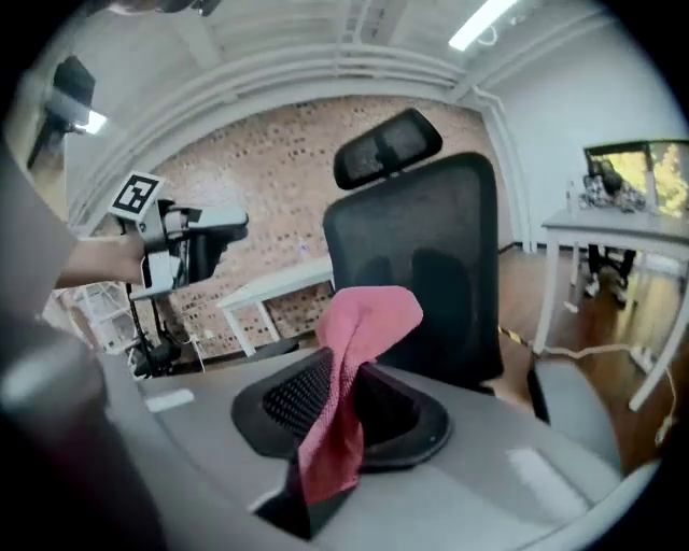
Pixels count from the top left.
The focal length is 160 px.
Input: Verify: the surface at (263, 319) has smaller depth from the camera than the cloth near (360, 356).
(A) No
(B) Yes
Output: (A)
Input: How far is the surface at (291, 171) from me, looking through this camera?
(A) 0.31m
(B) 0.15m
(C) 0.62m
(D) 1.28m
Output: (D)
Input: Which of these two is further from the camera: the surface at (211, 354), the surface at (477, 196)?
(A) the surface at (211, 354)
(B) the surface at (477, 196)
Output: (A)
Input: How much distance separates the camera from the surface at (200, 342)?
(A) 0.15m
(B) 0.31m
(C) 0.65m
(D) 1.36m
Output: (D)
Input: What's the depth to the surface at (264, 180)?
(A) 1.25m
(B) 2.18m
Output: (A)
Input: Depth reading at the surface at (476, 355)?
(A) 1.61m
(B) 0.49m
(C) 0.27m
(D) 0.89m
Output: (C)
